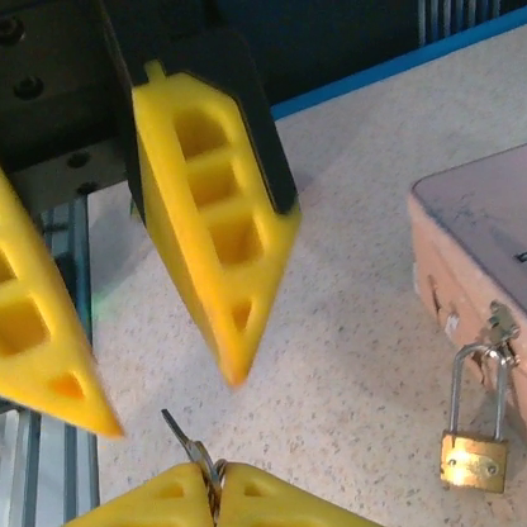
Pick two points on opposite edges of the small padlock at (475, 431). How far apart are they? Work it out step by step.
Real size ≈ 7.1 cm
Edges: (471, 486), (483, 345)
Size in the image = √((483 − 471)² + (486 − 345)²) = 142 px
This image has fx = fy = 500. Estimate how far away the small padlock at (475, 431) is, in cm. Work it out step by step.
Distance = focal length × real size ÷ size in the image = 500 × 7.1 ÷ 142 = 25.0 cm
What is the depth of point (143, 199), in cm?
13.2
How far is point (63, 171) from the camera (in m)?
0.139
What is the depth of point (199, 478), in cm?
8.4
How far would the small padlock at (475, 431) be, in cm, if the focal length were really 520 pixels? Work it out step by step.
Distance = focal length × real size ÷ size in the image = 520 × 7.1 ÷ 142 = 26.0 cm
